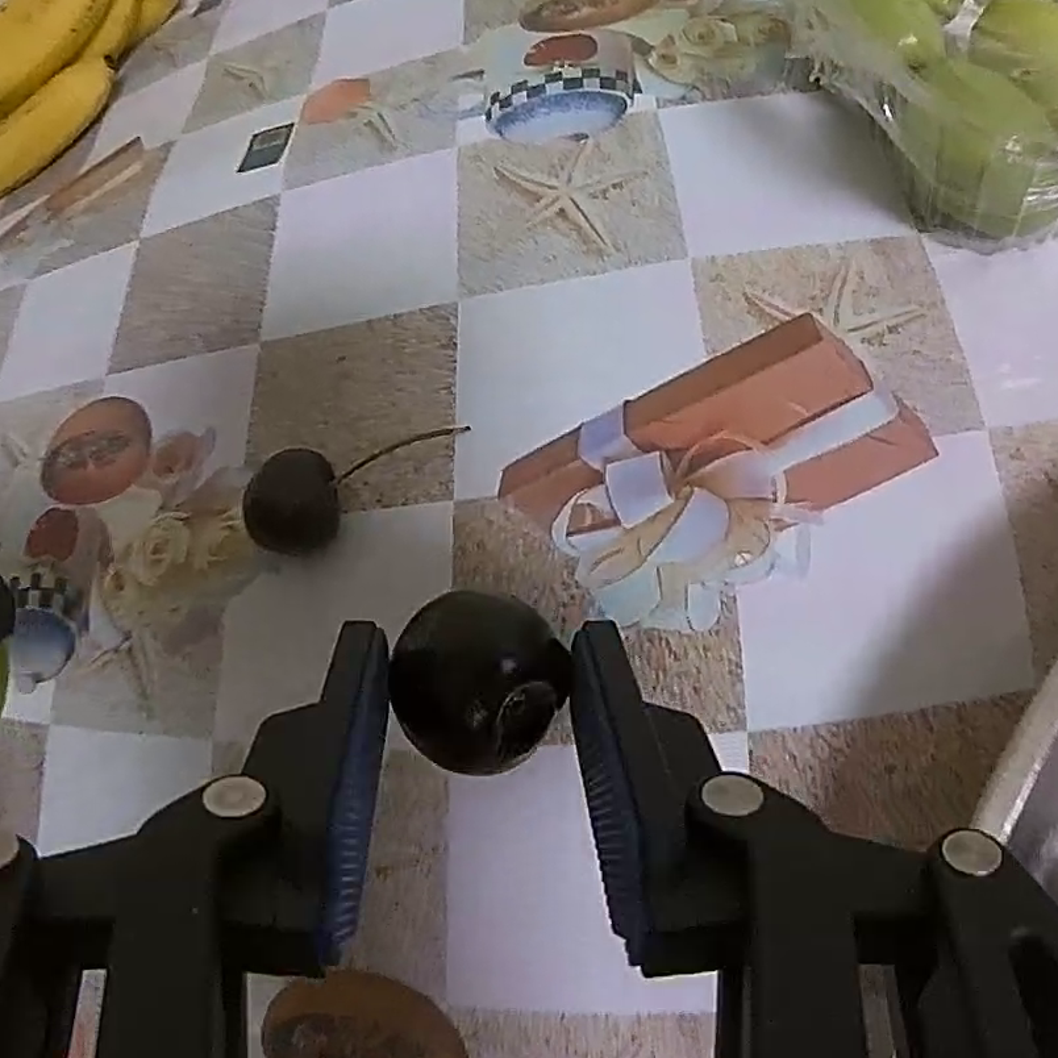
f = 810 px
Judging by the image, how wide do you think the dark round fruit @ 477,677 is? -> 2.7 centimetres
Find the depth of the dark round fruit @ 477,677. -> 11.4 centimetres
